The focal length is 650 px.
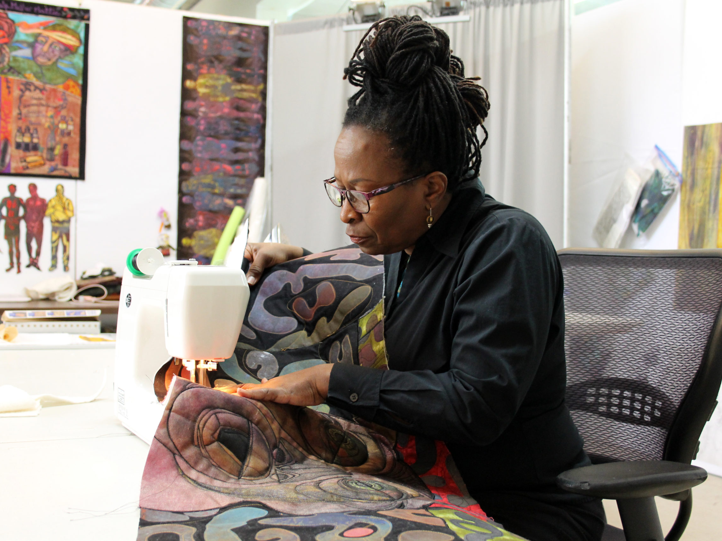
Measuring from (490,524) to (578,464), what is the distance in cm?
39

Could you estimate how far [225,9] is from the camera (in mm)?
4681

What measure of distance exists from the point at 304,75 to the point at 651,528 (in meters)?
3.28

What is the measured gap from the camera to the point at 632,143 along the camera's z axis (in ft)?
11.0

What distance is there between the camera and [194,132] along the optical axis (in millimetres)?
3843

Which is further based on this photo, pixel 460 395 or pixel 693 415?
pixel 693 415

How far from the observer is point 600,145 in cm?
355

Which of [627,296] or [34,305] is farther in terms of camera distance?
[34,305]

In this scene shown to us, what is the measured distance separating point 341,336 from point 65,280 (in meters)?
2.66

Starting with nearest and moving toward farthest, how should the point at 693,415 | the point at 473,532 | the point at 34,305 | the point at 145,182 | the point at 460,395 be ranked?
the point at 473,532 → the point at 460,395 → the point at 693,415 → the point at 34,305 → the point at 145,182

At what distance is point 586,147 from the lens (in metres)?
3.63

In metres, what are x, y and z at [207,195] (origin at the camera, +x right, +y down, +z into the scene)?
(-0.92, -0.45, 3.88)

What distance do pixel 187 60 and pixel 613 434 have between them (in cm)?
330

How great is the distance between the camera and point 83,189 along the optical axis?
361 cm

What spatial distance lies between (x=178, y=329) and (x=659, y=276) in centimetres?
97

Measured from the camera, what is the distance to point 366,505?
0.83m

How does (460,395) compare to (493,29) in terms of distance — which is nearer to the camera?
(460,395)

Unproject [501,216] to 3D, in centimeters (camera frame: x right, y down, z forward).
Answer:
(23, -9, 109)

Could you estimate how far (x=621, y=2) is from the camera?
3.37 m

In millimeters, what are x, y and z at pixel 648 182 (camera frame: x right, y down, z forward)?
(1434, -440, 3253)

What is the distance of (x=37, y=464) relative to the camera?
1.02m

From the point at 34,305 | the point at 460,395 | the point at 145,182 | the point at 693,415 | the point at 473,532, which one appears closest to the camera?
the point at 473,532

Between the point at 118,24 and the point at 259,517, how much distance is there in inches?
140
